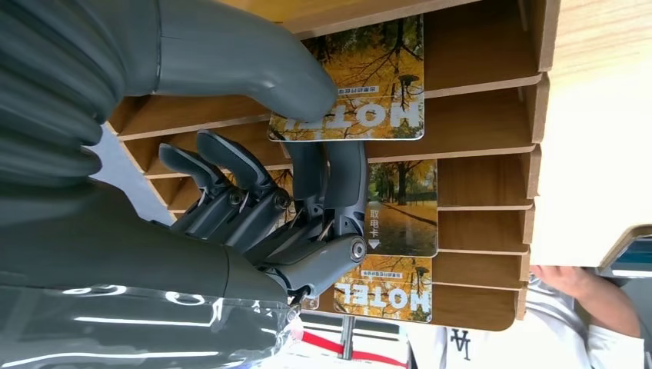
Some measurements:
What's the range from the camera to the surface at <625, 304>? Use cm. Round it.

74 cm.

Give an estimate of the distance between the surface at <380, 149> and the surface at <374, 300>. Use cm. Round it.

9 cm or so.

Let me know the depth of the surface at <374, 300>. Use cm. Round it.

19 cm from the camera.

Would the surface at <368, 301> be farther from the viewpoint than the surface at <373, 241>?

yes

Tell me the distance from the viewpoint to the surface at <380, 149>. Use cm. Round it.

It's about 15 cm away.

